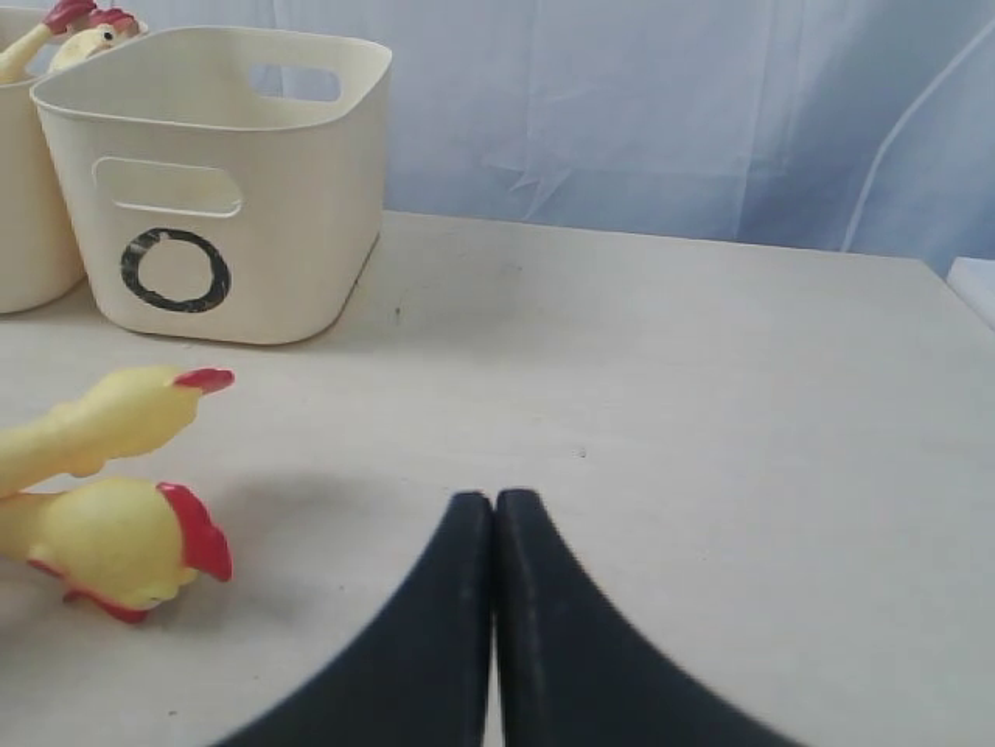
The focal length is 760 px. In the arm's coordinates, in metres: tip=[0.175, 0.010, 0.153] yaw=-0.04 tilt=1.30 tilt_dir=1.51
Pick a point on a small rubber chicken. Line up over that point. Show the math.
Small rubber chicken: pixel (126, 540)
Going straight down, the gripper lands: below the image
Error right in the image ≈ -0.125 m
Error up in the image ≈ 0.116 m
Image right, in the arm's axes = (cos(yaw), sin(yaw)) = (cos(-0.04), sin(-0.04)) = (0.999, -0.040)
Image up, in the arm's axes = (-sin(yaw), cos(yaw)) = (0.040, 0.999)
Move = error right * image right + error up * image up = -0.125 * (0.999, -0.040) + 0.116 * (0.040, 0.999) = (-0.120, 0.121) m
Goal = tip + move = (0.175, 0.010) + (-0.120, 0.121) = (0.055, 0.131) m
Length of the move = sqrt((-0.120)^2 + 0.121^2) = 0.170 m
Already lined up (within 0.02 m)? 0.170 >= 0.02, so no
